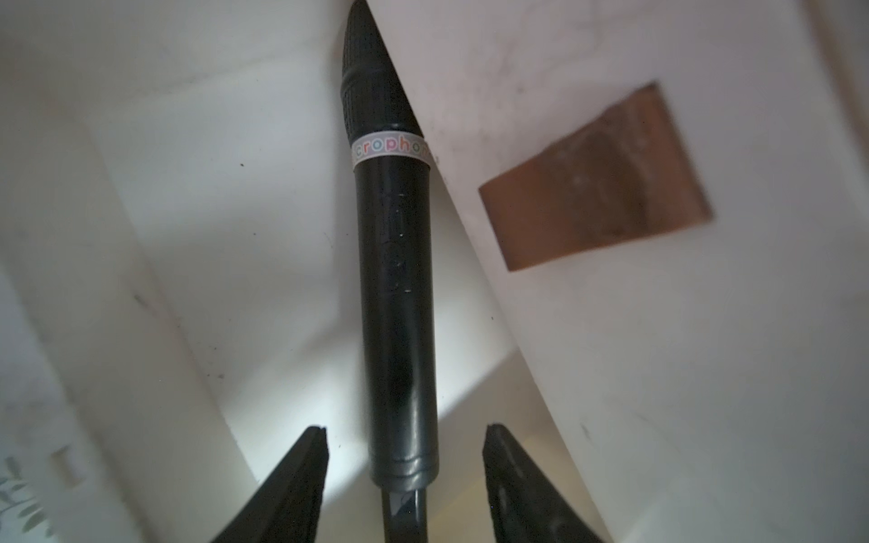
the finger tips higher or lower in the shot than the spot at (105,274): Lower.
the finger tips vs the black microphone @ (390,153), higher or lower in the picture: Lower.
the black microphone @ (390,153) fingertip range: 0.097 meters.
